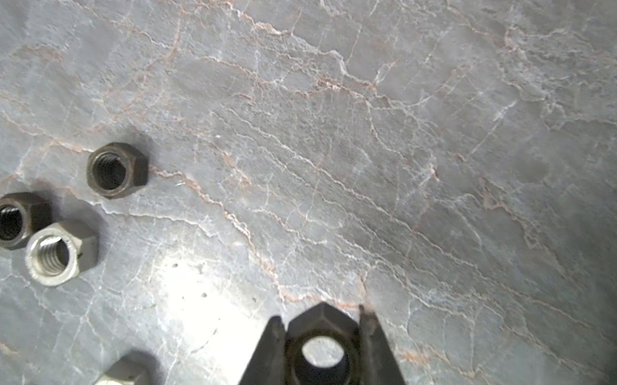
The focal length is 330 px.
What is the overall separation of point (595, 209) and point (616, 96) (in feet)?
0.150

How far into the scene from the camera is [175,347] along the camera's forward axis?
6.15 inches

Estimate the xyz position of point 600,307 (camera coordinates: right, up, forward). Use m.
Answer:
(0.122, -0.044, 0.140)

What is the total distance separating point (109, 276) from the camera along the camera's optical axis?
0.515 ft

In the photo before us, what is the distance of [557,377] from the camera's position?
0.143 metres

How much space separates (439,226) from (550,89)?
73 mm

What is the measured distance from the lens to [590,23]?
0.430 ft

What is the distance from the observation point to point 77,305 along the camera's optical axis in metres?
0.159

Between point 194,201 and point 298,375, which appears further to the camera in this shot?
point 194,201

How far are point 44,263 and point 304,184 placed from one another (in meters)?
0.118

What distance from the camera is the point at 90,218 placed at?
0.156 metres

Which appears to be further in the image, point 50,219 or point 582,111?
point 50,219

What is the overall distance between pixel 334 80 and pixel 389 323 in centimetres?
10.2

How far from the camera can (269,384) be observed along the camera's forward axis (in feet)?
0.269

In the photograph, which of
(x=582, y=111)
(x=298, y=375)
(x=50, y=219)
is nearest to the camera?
(x=298, y=375)

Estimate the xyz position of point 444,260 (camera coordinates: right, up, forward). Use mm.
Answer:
(59, -26, 144)

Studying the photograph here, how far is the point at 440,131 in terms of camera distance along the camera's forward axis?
14.0 centimetres

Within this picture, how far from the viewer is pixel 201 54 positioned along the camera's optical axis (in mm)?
146

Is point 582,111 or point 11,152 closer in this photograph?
point 582,111

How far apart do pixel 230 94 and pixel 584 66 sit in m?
0.155

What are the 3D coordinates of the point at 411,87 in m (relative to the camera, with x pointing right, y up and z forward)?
(0.046, 0.044, 0.139)

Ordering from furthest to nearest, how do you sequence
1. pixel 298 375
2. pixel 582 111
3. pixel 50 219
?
pixel 50 219
pixel 582 111
pixel 298 375

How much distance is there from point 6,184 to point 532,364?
9.71 inches
